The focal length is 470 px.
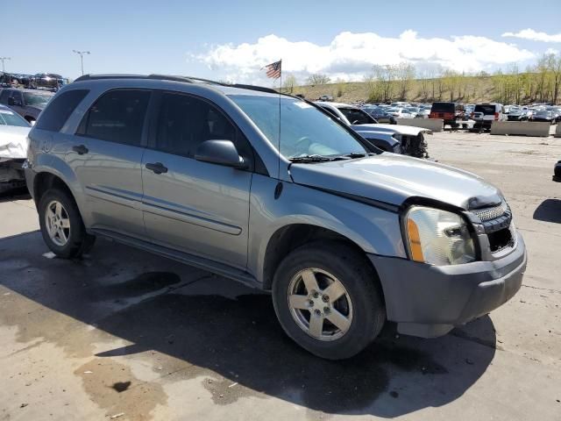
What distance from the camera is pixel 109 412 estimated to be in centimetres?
266

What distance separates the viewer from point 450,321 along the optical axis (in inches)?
113

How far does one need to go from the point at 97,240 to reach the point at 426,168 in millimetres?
4084

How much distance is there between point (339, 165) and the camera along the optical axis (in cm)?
350

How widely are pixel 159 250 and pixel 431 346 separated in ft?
7.79

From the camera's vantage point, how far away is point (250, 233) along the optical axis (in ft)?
11.4

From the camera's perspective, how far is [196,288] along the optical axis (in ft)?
14.5

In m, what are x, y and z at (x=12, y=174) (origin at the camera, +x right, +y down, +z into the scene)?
(-4.57, -0.62, 7.97)

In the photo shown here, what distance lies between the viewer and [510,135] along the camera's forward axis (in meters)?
30.7

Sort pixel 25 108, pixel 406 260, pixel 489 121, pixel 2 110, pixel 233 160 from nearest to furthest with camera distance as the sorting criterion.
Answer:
1. pixel 406 260
2. pixel 233 160
3. pixel 2 110
4. pixel 25 108
5. pixel 489 121

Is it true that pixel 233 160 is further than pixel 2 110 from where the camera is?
No

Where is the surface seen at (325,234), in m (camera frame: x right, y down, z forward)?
(0.32, 0.17, 3.35)

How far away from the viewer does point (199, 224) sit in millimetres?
3750

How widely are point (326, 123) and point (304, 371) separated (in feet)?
7.64

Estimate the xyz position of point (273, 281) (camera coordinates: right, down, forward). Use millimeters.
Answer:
(-48, 514, 3404)

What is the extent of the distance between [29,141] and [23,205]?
3017 millimetres

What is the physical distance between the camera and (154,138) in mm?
4078

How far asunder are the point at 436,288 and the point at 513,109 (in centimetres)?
5321

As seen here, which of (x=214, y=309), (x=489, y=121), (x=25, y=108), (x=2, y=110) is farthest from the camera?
(x=489, y=121)

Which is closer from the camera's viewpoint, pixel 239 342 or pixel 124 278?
pixel 239 342

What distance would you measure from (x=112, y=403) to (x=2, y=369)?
0.91 metres

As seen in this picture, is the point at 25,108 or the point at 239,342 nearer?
the point at 239,342

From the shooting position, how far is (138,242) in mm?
4305
